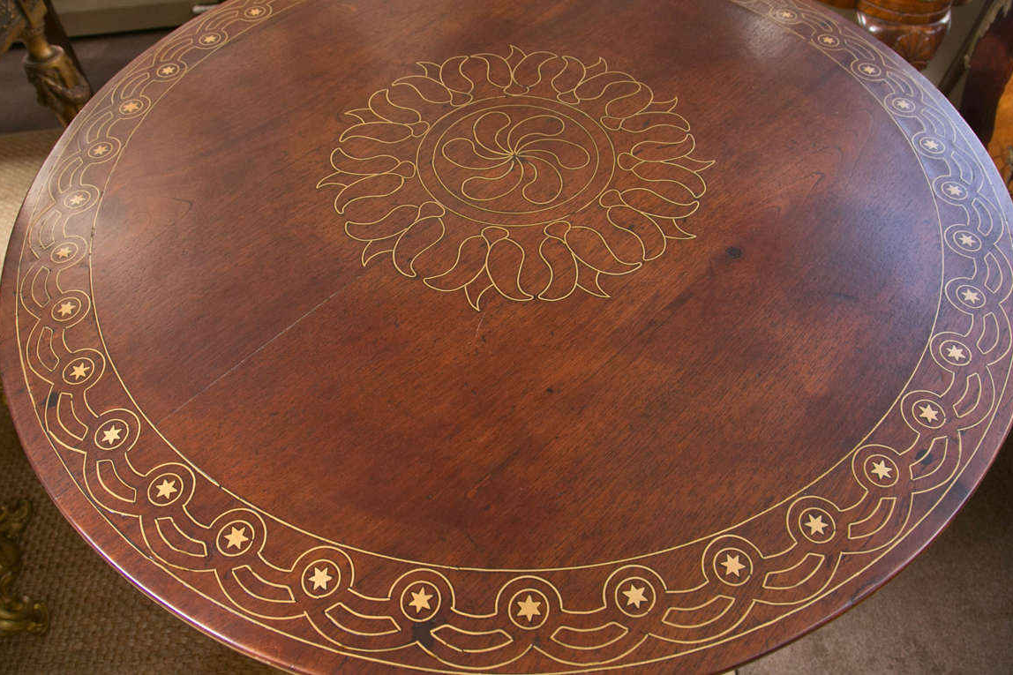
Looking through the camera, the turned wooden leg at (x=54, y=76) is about 1.59 m away.
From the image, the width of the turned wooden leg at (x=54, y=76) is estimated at 0.07 m.
